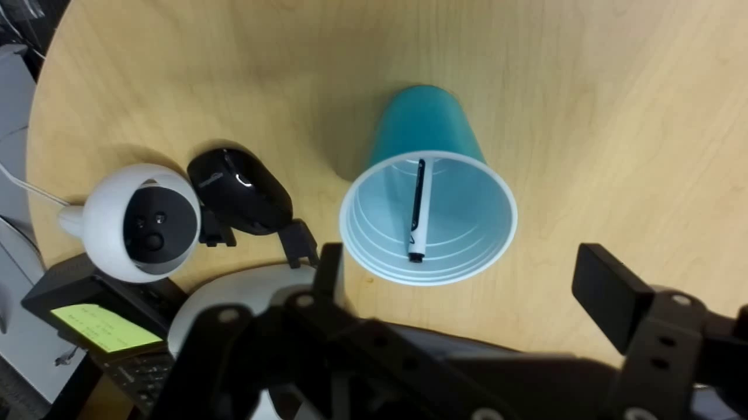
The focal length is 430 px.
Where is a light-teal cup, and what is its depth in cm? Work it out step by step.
Position in the image: (424, 130)
Endpoints: (368, 163), (514, 230)
Size in pixels = sqrt((514 - 368)**2 + (230 - 163)**2) = 161 px
True size ~ 8.6 cm
Distance = focal length * true size / size in pixels = 430 * 8.6 / 161 = 23.0 cm
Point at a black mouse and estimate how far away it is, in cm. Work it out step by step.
Position in the image: (240, 191)
Endpoints: (205, 152), (276, 231)
Size in pixels = sqrt((276 - 205)**2 + (231 - 152)**2) = 106 px
True size ~ 8.6 cm
Distance = focal length * true size / size in pixels = 430 * 8.6 / 106 = 34.9 cm
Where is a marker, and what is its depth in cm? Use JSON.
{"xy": [422, 203], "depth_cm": 28.5}
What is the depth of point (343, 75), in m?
0.304
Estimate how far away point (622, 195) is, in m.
0.354
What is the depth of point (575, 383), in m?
0.088
